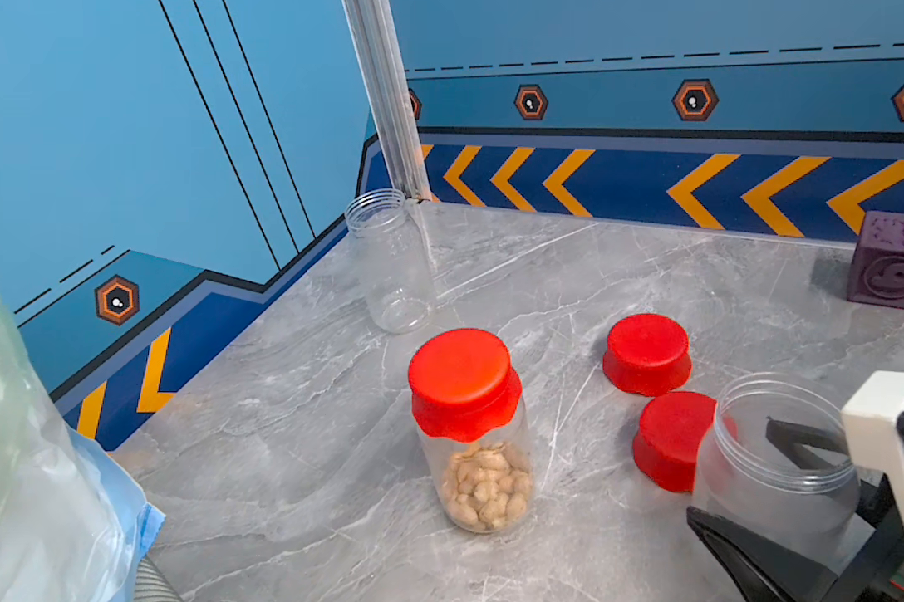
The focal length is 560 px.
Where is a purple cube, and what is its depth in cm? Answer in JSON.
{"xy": [901, 251], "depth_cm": 45.4}
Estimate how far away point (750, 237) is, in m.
0.599
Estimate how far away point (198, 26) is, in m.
0.580
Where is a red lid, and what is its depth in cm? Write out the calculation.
Position in the image: (464, 375)
Edge pixels: (459, 330), (471, 442)
Size in pixels = sqrt((471 - 459)**2 + (442 - 330)**2) = 113 px
Physical size ~ 7.0 cm
Distance = focal length * physical size / size in pixels = 560 * 7.0 / 113 = 34.7 cm
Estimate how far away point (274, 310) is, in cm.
68.6
